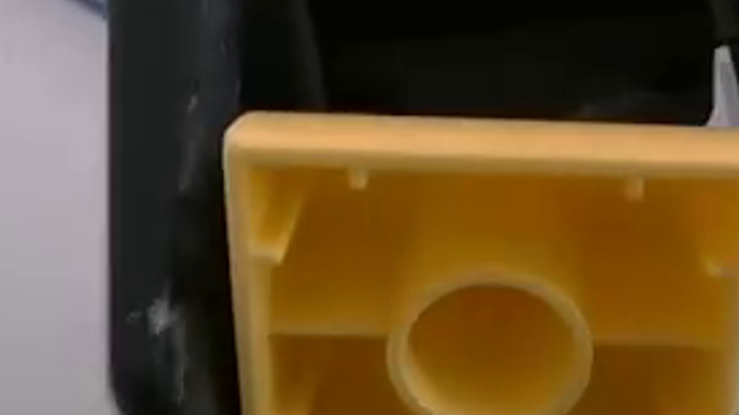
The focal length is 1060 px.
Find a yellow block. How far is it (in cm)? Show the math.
Pixel: (494, 311)
Edge pixels: (246, 410), (734, 410)
Apparent span = 734 − 246 = 488 px
Physical span ≈ 3.2 cm
Distance from the camera = focal length × physical span ÷ apparent span = 1060 × 3.2 ÷ 488 = 7.0 cm
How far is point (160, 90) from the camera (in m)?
0.074
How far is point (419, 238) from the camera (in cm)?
6.6
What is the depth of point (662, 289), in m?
0.067
